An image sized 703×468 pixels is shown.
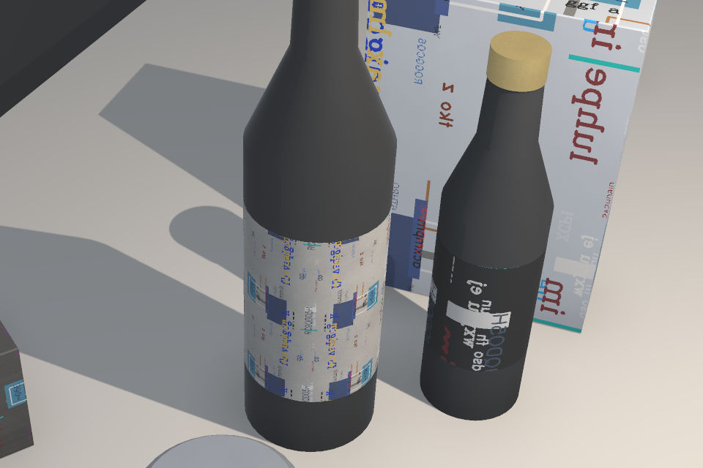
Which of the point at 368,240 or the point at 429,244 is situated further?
the point at 429,244

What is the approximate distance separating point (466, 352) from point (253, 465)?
0.607 feet

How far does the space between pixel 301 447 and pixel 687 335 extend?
26.6cm

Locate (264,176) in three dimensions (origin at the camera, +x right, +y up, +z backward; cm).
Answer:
(-4.1, 2.7, -58.2)

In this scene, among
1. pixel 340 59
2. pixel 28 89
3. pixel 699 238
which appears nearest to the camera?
pixel 340 59

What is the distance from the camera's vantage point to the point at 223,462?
1.750 feet

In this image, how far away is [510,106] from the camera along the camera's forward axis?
598 millimetres

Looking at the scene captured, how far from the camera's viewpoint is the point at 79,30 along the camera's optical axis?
1333mm

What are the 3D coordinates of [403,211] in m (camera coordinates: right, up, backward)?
(0.032, 0.014, -0.763)

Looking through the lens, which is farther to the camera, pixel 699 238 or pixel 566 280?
pixel 699 238

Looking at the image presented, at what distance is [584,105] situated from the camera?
2.232 feet

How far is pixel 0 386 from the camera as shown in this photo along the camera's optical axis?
0.641 m

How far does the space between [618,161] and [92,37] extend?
2.690ft

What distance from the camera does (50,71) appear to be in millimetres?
1302

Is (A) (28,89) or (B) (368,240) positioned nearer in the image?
(B) (368,240)

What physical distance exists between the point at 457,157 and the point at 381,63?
0.073 meters

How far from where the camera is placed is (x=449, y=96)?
0.704m

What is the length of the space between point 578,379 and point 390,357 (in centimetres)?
11.5

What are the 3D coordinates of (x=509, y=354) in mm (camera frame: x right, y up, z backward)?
(88, -67, -684)

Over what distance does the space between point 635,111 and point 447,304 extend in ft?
1.292

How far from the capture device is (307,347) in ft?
2.090

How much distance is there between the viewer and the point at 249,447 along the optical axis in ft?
1.776

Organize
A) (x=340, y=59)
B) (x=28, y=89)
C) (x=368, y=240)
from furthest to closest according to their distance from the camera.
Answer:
1. (x=28, y=89)
2. (x=368, y=240)
3. (x=340, y=59)
